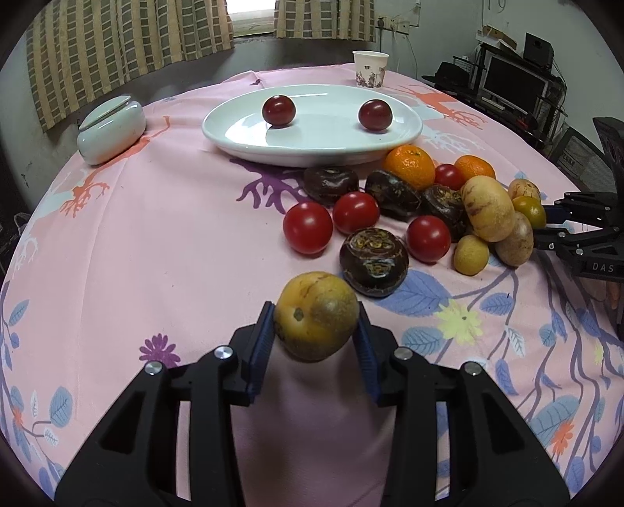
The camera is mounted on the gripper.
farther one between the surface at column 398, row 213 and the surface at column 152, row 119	The surface at column 152, row 119.
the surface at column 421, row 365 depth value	2.6 inches.
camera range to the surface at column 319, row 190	6.4 inches.
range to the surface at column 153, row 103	16.4 inches.
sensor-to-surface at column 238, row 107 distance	11.1 inches.
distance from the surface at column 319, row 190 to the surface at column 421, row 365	5.0 inches.
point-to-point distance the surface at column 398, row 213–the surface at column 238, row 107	10.5 inches.
